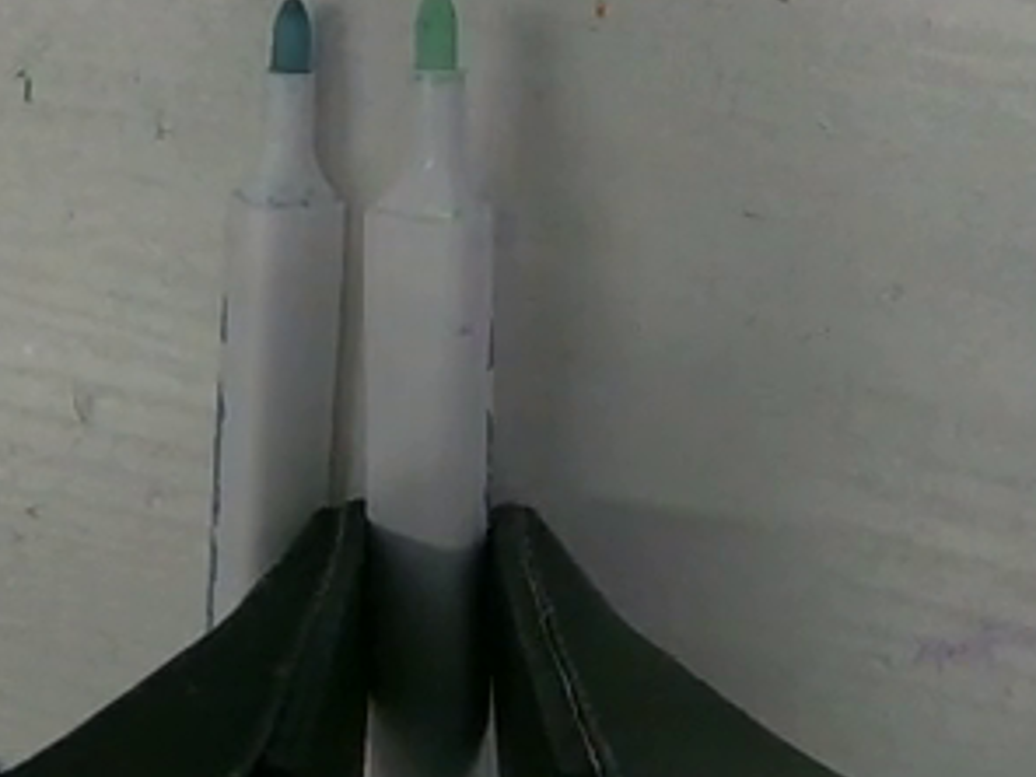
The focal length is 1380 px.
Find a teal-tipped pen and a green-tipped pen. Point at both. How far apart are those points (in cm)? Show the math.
Teal-tipped pen: at (281, 309), depth ~ 14.5 cm
Green-tipped pen: at (428, 292), depth ~ 13.6 cm
Offset in the image plane ~ 1.6 cm
Depth offset = 14.5 - 13.6 = 0.9 cm
Straight-line distance = sqrt(offset in the image plane**2 + depth offset**2) = sqrt(1.6**2 + 0.9**2) = 1.8 cm
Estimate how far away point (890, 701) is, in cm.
14.7
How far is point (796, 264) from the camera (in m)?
0.140
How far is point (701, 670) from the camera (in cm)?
15.0
